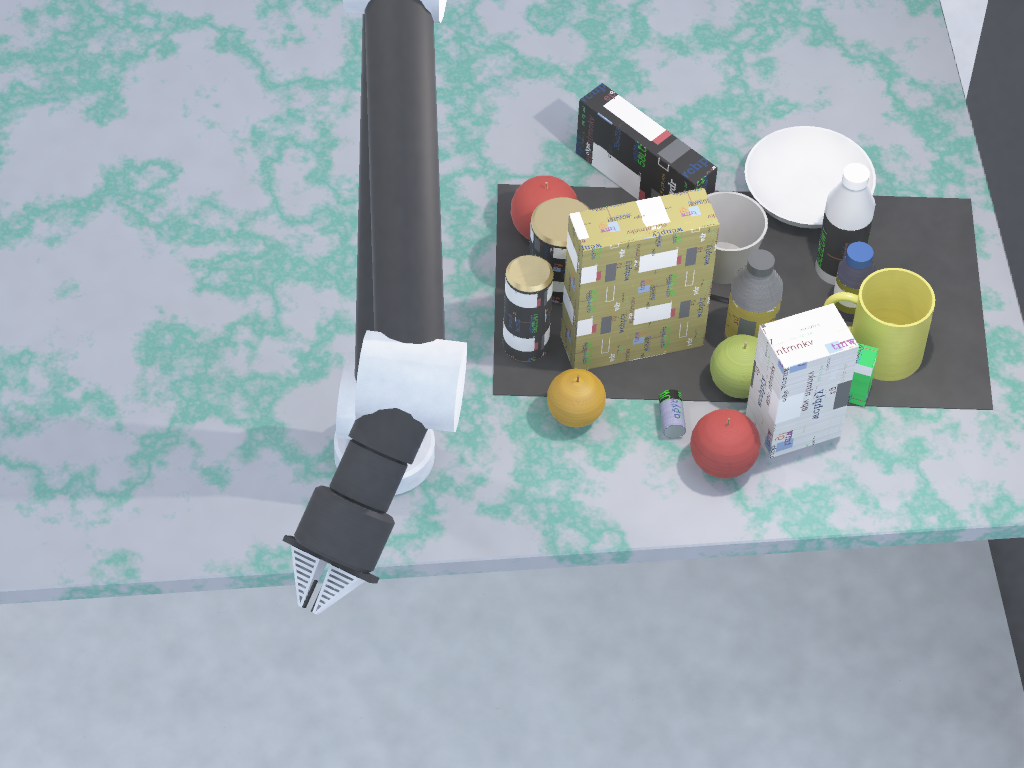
> what's the real distance the bowl located at (801, 172) to the bottle located at (754, 295)
Give it in m. A rough figure will do. Return JSON.
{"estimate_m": 0.3}
> Work out how far the bowl located at (801, 172) is from the camera's viewpoint. Give it in m. A rough figure will do. Return JSON.
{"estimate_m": 3.6}
> Depth ordering question: point (440, 690) in front of the box located at (637, 149) relative to the camera? Return JSON.
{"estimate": false}
> In the actual world, point (358, 459) is how far from the box located at (637, 149) (m)? A rough figure will do. Return JSON.
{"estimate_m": 0.9}
> Estimate the distance from the camera to the bottle located at (754, 295). Give it in m. A rough figure will do. Return JSON.
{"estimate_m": 3.3}
